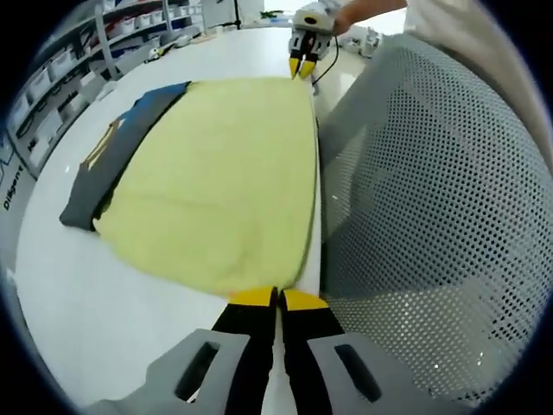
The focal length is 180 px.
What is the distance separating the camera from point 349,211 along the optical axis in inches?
5.89

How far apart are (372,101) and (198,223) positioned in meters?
0.200

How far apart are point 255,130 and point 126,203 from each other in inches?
7.10

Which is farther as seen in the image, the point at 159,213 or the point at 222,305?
the point at 159,213

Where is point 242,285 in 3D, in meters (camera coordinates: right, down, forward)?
(-0.028, 0.059, 0.127)

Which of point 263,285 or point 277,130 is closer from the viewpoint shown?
point 263,285

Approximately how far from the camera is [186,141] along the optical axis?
204 mm

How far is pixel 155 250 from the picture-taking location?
0.445 ft

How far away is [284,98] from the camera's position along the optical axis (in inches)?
9.99

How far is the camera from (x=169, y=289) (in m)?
0.121

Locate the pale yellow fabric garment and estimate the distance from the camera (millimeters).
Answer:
[225, 181], 172 millimeters

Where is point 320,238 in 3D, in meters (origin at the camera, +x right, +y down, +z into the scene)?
(0.034, 0.026, 0.149)

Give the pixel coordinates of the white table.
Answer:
(103, 320)

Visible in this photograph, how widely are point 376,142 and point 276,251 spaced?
124 millimetres

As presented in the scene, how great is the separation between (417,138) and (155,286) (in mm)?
236

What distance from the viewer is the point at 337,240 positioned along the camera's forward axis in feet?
0.497

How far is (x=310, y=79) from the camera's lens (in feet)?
0.991

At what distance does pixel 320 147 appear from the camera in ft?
0.712
